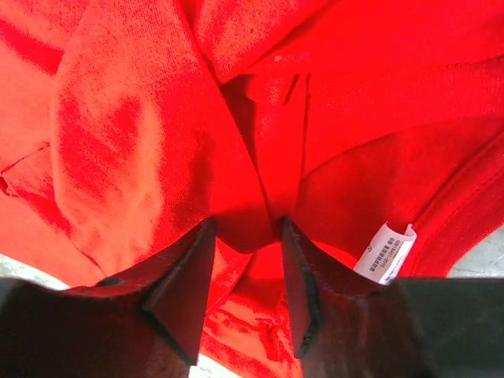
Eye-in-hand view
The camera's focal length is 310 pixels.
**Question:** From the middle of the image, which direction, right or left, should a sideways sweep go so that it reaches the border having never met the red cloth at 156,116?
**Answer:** right

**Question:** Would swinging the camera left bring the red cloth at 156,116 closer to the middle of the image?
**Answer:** yes

